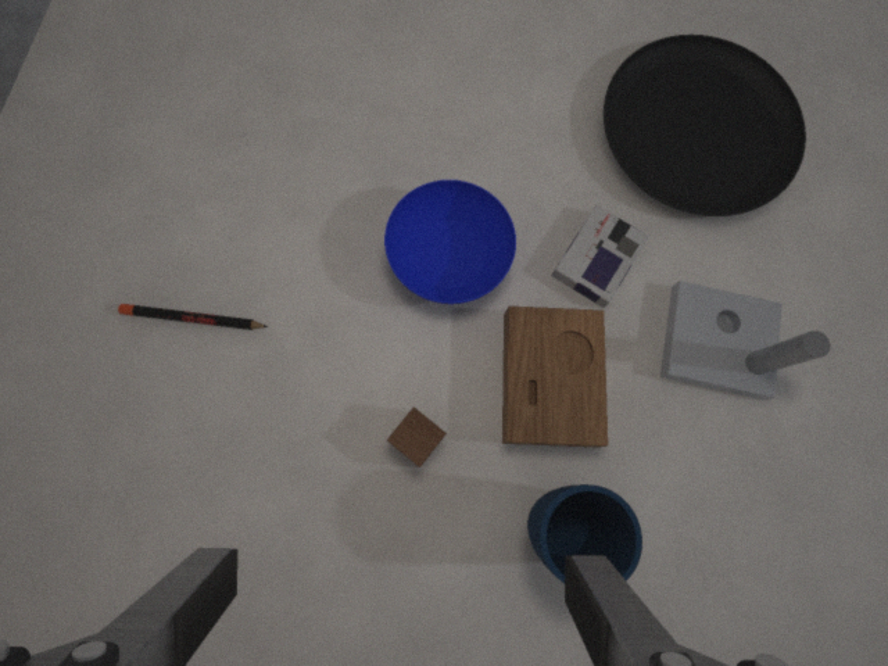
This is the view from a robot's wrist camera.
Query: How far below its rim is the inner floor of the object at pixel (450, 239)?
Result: Approx. 29 millimetres
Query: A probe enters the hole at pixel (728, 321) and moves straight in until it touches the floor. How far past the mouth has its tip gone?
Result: Approx. 11 millimetres
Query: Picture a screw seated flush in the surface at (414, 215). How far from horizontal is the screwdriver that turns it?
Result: Approx. 42 deg
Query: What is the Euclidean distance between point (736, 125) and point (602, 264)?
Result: Approx. 186 millimetres
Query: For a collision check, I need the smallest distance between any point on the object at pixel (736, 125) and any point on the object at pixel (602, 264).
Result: Approx. 32 millimetres
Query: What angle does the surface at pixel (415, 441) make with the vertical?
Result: Approx. 90 deg
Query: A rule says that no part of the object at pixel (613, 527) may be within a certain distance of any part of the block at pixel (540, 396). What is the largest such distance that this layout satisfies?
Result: Approx. 29 millimetres
